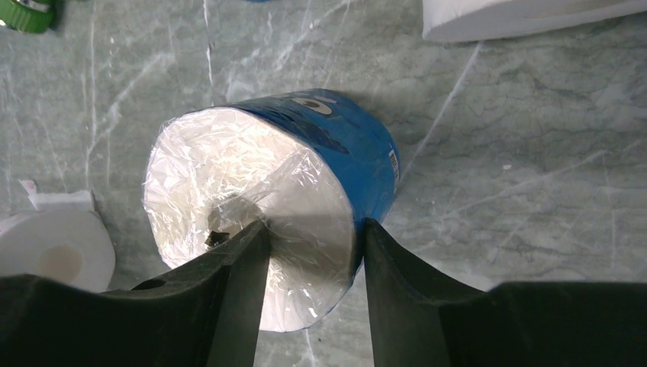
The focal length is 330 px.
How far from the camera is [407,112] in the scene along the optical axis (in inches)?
8.11

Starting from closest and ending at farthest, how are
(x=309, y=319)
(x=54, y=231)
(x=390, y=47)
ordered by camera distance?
(x=309, y=319) → (x=390, y=47) → (x=54, y=231)

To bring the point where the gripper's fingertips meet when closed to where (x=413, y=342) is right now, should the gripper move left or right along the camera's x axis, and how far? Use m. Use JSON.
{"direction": "right", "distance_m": 0.021}

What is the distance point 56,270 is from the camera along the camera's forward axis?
1.016ft

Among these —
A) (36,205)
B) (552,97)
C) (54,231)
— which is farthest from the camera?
(36,205)

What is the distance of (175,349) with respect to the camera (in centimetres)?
6.0

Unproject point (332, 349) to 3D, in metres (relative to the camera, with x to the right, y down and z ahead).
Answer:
(0.002, 0.144, 0.285)

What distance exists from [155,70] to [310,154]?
0.216 metres

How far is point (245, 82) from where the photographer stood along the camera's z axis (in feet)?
0.794

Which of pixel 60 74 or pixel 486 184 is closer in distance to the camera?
pixel 486 184

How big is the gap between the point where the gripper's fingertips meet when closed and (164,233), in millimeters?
78

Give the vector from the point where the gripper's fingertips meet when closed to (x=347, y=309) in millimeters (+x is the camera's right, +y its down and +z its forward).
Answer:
(20, 84, 117)

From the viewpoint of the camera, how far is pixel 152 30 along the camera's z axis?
259 millimetres

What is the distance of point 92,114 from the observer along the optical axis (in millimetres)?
312

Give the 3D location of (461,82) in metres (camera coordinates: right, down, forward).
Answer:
(0.076, -0.057, 0.190)

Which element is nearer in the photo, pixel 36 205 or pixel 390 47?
pixel 390 47

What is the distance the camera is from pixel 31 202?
0.394m

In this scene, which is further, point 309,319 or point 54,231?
point 54,231

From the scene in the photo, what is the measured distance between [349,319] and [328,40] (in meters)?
0.210

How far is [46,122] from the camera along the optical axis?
342 millimetres

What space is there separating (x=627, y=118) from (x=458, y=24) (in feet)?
0.389

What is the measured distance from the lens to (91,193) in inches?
13.65

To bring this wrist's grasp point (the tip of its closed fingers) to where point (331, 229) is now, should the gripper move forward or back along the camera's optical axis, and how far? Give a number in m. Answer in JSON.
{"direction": "back", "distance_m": 0.020}

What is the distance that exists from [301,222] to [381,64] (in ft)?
0.397

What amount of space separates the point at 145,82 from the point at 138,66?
0.013 metres

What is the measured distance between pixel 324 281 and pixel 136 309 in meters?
0.097

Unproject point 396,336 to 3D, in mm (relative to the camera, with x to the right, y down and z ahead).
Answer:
(15, 34, 72)
